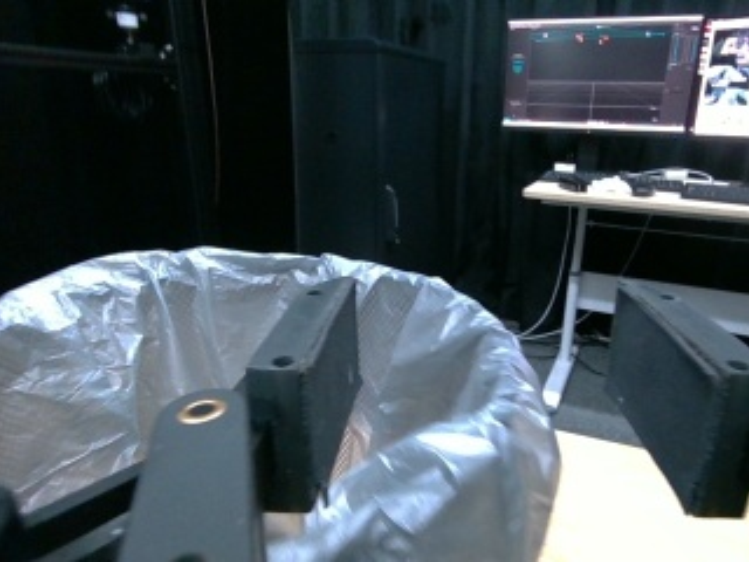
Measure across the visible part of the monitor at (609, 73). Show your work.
Real size ≈ 58.4 cm
Opposite edges: (506, 73), (693, 73)
Size in pixels = 693 - 506 = 187 px
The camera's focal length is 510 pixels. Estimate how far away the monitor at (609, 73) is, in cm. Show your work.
Depth = focal length × real size / size in pixels = 510 × 58.4 / 187 = 159.3 cm
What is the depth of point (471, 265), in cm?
232.5
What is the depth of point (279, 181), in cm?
147.3
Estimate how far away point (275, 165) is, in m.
1.461
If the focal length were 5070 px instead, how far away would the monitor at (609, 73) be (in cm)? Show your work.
Depth = focal length × real size / size in pixels = 5070 × 58.4 / 187 = 1583.4 cm
